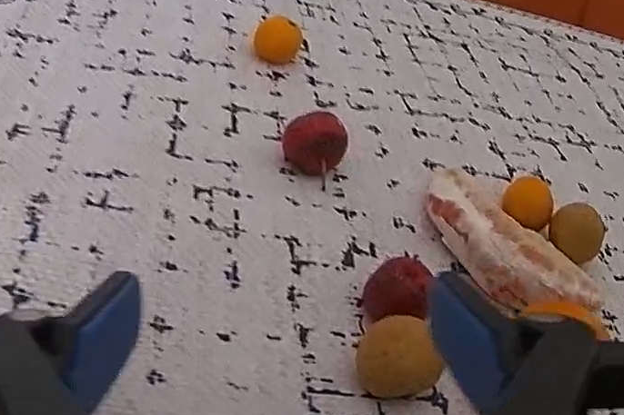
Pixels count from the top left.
Q1. For a 40 mm opening, is the red fruit at (313, 143) narrow enough? Write 1 for yes and 0 for no.
A1. 1

Q2. Could you tell me how far apart the brown fruit at (398, 360) and the red fruit at (313, 143) really are? Use mm. No need to be exact.
A2. 100

Q3. Is it the red fruit at (313, 143) or the brown fruit at (398, 360) that's farther from the camera?
A3. red fruit

